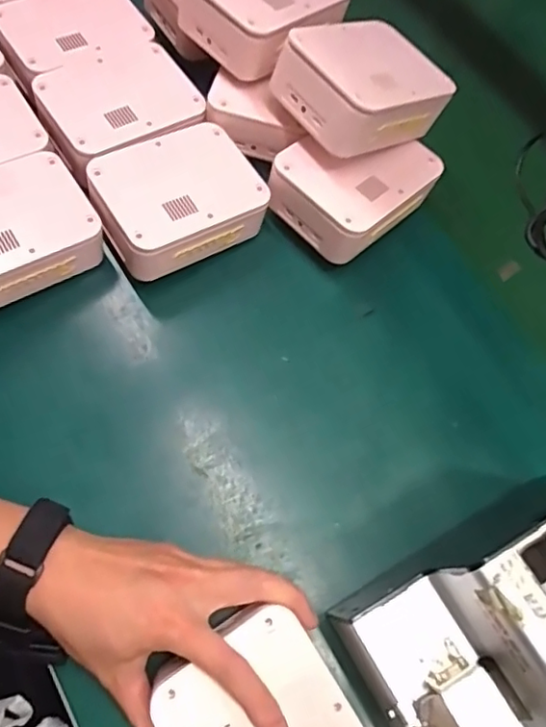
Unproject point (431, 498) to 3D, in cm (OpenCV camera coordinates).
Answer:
(11.8, 10.1, 44.9)

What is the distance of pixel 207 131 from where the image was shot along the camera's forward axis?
483 mm

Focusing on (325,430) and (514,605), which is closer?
(514,605)

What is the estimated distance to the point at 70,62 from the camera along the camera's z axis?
499 mm

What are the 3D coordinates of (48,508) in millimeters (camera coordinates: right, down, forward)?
(-143, 92, 361)

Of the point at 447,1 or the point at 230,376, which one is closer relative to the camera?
the point at 230,376

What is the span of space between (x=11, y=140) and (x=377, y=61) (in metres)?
0.305

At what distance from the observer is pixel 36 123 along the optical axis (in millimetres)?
483

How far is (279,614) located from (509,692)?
0.422 ft

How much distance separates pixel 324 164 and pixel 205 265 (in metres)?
0.131

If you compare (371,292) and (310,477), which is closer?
(310,477)

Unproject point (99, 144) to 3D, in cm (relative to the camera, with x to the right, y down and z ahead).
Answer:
(-14.3, -18.0, 46.1)

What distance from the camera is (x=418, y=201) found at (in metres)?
0.501

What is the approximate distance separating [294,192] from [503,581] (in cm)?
31.6

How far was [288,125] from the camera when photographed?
1.580ft

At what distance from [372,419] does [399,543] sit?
9.5 cm

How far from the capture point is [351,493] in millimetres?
447

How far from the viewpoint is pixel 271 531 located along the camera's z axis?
1.403ft

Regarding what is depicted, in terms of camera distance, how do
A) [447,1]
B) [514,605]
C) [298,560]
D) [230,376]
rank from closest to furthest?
[514,605], [298,560], [230,376], [447,1]

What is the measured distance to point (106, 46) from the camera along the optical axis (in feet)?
1.650

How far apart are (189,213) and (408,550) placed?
0.990 feet

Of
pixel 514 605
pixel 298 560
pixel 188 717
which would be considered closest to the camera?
pixel 514 605

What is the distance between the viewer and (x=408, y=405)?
47.8 centimetres
